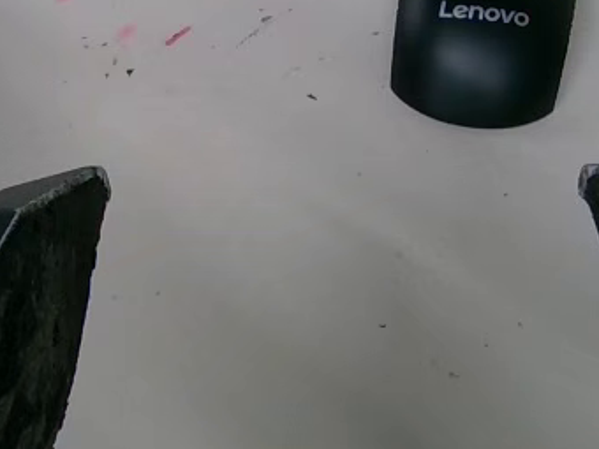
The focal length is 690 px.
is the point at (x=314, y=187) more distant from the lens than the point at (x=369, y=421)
yes

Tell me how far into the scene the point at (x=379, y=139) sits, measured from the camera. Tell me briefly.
It's about 20.2 cm away.

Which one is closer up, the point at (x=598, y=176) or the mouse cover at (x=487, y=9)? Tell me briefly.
Looks like the point at (x=598, y=176).

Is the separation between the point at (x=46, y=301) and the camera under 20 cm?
yes

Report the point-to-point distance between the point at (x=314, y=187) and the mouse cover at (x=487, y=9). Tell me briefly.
approx 7.2 cm

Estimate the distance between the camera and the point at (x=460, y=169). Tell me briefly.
19.4 cm, roughly.

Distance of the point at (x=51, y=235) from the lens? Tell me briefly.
Maybe 7.9 cm.

